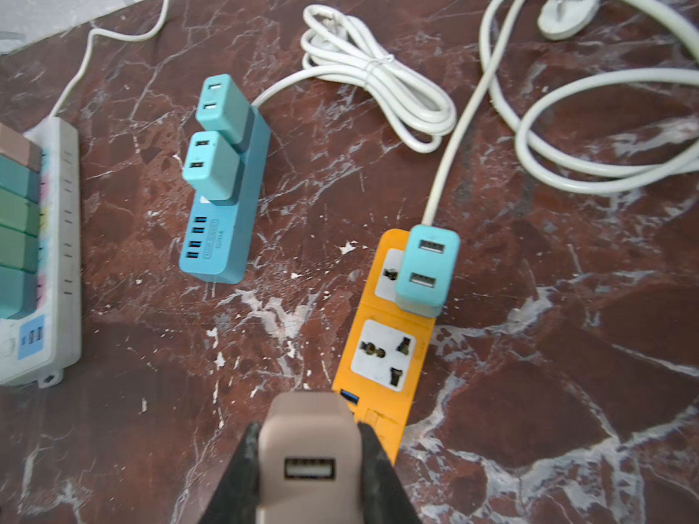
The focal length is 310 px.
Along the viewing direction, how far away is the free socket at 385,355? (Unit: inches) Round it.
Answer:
8in
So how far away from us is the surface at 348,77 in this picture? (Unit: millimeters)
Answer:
292mm
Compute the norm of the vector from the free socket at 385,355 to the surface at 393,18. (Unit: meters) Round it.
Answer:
0.31m
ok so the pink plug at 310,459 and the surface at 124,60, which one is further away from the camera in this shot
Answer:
The surface at 124,60
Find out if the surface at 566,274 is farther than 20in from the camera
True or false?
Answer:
False
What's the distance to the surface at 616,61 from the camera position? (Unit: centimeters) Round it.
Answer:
27cm
